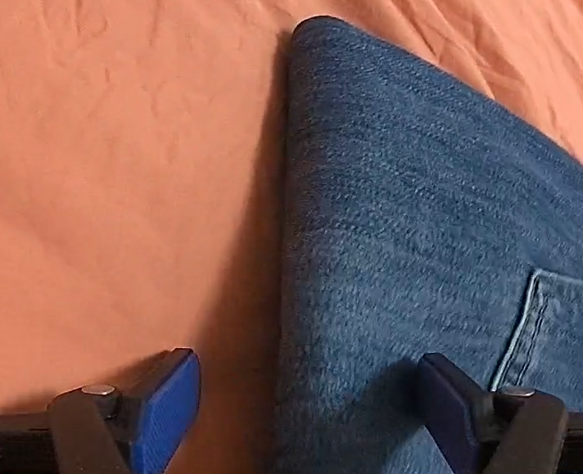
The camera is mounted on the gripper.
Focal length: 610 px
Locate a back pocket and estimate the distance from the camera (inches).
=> x=576, y=336, 8 in
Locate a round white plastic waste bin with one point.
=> I can't tell, because I don't see any round white plastic waste bin.
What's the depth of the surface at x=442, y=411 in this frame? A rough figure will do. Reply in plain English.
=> The surface at x=442, y=411 lies at roughly 5 in from the camera.
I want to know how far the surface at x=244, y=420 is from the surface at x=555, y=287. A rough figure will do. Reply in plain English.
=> Measured point to point, the surface at x=244, y=420 and the surface at x=555, y=287 are 5 in apart.
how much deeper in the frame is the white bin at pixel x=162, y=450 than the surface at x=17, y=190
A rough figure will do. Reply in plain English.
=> I don't see any white bin in this image.
